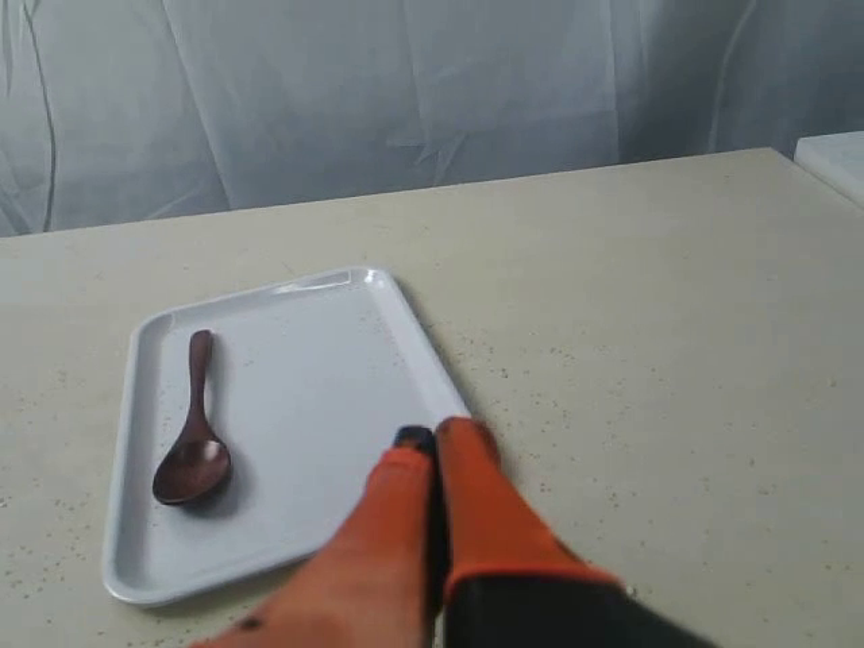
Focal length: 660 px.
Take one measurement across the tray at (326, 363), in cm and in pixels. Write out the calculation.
Physical size ≈ 19.7 cm
Edge pixels: (113, 475), (440, 366)
Size in the image = √((440 − 113)² + (475 − 366)²) = 345 px
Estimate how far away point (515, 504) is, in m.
0.089
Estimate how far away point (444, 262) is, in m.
0.558
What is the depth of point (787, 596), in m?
0.288
